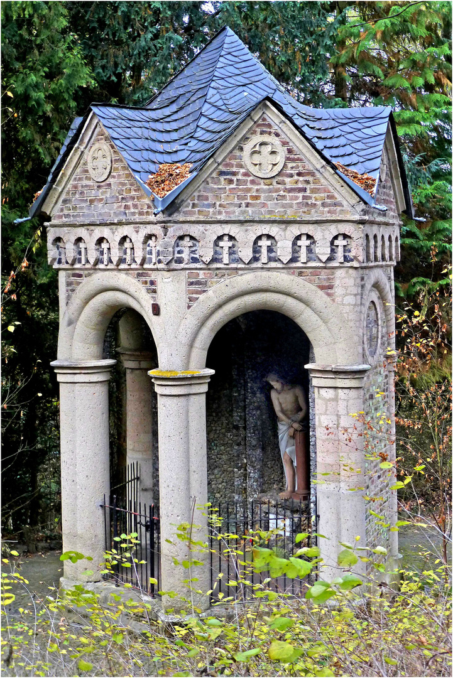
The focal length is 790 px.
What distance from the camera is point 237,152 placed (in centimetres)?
780

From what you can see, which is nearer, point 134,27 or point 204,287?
point 204,287

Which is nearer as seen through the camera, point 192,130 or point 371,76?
point 192,130

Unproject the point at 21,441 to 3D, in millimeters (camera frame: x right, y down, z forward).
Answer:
(-3145, 1578, 12180)

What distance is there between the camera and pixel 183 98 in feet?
30.3

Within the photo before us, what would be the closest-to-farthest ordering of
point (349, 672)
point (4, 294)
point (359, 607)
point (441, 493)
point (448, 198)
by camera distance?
1. point (349, 672)
2. point (359, 607)
3. point (441, 493)
4. point (4, 294)
5. point (448, 198)

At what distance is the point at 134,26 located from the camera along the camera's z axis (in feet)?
39.0

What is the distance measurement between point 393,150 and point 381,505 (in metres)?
3.97

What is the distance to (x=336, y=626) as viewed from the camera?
20.3ft

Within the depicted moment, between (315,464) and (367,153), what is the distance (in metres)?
3.42

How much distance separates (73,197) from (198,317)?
1.94 meters

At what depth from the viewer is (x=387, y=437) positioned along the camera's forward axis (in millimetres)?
8898

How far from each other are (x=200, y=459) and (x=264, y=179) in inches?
113

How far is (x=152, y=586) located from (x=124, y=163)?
445cm

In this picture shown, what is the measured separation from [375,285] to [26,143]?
5.60 m

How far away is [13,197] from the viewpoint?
11281 millimetres

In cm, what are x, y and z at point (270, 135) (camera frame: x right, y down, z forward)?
(43, -199, 777)

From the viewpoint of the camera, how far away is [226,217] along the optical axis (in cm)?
777

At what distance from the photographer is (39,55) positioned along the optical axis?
1072cm

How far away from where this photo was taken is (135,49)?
38.7 ft

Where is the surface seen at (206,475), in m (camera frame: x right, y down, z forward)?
(-0.20, 1.39, 8.08)

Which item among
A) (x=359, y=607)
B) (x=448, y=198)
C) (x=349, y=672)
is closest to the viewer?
(x=349, y=672)

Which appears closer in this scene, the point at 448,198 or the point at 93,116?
the point at 93,116
